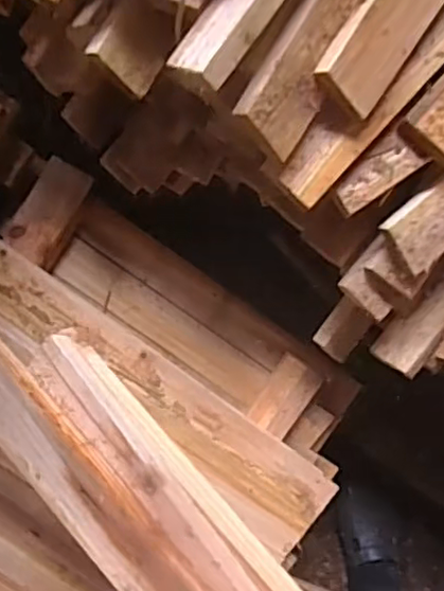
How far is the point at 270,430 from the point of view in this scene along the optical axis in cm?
77.2

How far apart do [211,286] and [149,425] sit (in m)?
0.391

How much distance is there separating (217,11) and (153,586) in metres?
0.406

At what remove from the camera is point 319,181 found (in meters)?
0.561

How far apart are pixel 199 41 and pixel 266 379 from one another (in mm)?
418

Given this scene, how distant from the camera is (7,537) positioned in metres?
0.726

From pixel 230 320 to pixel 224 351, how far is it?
3.9 centimetres

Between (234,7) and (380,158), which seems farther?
(380,158)

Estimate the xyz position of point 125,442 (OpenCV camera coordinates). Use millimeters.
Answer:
(-65, 100, 434)

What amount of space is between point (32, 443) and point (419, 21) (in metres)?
0.428

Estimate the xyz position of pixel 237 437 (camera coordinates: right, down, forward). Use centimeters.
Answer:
(1.8, 16.4, 73.7)

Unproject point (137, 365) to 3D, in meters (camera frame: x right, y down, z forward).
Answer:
(-0.095, 0.082, 0.739)

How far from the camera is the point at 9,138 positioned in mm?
752

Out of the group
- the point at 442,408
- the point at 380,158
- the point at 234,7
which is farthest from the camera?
the point at 442,408

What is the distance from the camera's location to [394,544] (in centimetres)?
96.5

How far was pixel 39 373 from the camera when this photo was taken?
46.7 centimetres

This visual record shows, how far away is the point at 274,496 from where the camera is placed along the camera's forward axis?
2.383 ft

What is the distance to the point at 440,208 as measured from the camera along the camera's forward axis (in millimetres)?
598

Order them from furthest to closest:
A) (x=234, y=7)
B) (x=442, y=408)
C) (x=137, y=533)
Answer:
1. (x=442, y=408)
2. (x=234, y=7)
3. (x=137, y=533)

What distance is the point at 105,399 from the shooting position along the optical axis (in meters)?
0.446

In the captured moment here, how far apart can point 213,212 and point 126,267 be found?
0.812 feet

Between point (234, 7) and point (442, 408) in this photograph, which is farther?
point (442, 408)
